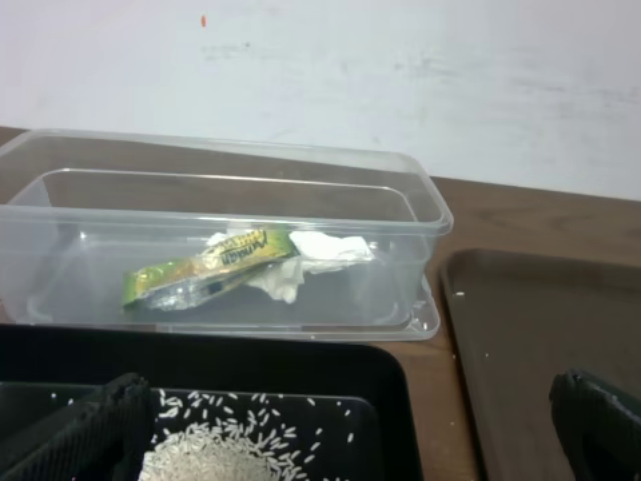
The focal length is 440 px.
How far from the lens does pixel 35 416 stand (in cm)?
26.4

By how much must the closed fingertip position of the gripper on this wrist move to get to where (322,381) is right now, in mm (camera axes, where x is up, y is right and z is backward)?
(-58, -4, -188)

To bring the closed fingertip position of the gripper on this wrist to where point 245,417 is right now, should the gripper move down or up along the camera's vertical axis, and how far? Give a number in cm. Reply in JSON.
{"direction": "down", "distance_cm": 7.5}

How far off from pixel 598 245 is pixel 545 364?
237mm

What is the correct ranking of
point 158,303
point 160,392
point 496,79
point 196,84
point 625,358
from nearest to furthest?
1. point 160,392
2. point 158,303
3. point 625,358
4. point 496,79
5. point 196,84

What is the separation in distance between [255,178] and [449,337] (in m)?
0.21

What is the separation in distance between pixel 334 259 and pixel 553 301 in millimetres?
229

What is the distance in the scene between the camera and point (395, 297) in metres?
0.32

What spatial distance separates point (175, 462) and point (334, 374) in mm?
103

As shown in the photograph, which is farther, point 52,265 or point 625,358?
point 625,358

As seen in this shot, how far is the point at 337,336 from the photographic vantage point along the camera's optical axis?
1.088 feet

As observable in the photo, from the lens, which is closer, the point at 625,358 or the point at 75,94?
the point at 625,358

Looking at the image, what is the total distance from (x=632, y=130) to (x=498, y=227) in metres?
0.24

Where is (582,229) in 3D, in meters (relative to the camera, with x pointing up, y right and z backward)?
(0.014, 0.322, -0.508)

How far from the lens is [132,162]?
0.38 m

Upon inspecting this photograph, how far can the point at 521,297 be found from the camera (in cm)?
38.7

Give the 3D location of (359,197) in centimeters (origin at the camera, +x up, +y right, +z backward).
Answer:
(4.0, 3.7, -40.2)

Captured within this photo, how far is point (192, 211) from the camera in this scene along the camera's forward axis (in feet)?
1.33

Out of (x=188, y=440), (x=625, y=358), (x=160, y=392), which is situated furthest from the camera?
(x=625, y=358)

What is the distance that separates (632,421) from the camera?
0.07m

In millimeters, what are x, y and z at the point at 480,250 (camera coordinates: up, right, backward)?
(-10, 160, -425)

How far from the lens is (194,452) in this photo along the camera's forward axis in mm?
248

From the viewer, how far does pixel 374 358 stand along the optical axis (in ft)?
0.89

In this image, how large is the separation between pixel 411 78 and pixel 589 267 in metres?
0.30

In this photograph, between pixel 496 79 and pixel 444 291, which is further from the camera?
pixel 496 79

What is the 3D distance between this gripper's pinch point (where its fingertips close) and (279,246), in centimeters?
19.6

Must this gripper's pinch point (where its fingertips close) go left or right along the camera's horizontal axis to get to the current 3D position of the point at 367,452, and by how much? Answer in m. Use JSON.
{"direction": "right", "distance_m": 0.022}
